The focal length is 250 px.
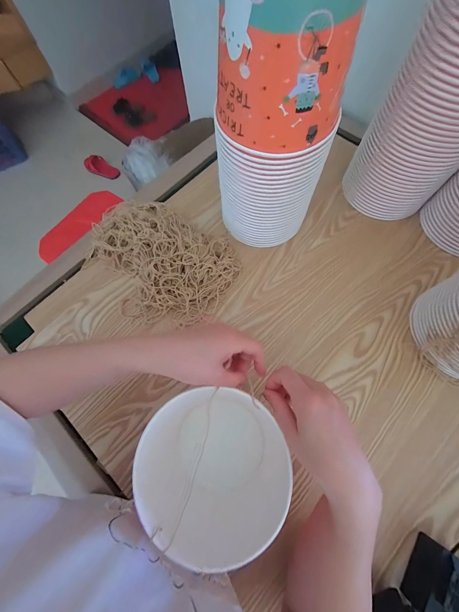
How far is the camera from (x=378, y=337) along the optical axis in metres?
0.433

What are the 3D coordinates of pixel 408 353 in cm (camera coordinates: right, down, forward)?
(30.0, 7.9, 42.1)

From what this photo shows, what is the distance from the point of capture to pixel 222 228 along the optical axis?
20.24 inches

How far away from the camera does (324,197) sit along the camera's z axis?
52.7 centimetres

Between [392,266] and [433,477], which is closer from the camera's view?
[433,477]

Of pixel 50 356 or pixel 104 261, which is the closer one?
pixel 50 356

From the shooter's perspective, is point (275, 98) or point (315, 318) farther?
point (315, 318)

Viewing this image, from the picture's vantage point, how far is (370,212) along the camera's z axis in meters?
0.503

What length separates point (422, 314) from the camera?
1.380ft

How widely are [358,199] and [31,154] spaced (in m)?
2.191

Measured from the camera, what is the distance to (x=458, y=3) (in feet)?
0.908

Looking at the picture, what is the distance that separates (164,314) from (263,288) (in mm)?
186

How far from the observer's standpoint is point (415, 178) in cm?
43.9

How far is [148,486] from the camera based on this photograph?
0.261 metres

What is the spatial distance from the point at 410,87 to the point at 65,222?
0.861 meters

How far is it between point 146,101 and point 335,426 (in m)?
2.480

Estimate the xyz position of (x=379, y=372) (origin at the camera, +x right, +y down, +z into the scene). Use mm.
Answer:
(247, 110, 412)

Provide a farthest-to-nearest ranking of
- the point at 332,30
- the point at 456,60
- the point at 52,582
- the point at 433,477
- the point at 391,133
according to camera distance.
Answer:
the point at 391,133 → the point at 433,477 → the point at 456,60 → the point at 332,30 → the point at 52,582

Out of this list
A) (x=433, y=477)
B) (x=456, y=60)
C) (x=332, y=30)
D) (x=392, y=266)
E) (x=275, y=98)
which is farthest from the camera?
(x=392, y=266)

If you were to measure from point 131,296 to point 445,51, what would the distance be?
22.10 inches

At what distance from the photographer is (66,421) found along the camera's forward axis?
40.2 centimetres

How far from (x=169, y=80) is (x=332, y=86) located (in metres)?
2.314

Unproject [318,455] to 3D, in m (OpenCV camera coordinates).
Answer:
(0.079, 0.132, 0.222)
